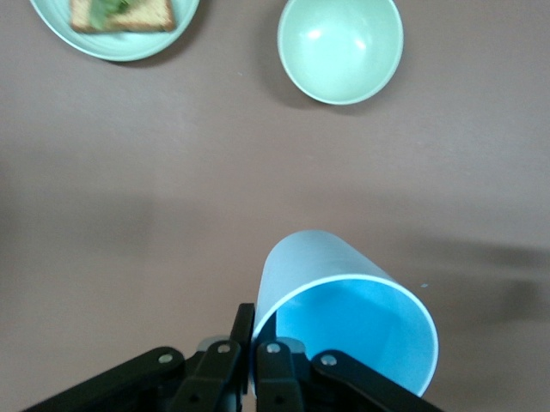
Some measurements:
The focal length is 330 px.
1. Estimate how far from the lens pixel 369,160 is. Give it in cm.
43.4 centimetres.
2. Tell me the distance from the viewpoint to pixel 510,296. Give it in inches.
18.7 inches.
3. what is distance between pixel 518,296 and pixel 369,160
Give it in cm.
29.9 centimetres.
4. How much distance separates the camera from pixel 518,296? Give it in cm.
47.6 centimetres.
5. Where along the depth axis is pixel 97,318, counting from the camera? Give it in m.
0.463 metres.
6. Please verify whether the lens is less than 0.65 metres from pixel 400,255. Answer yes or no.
Yes.
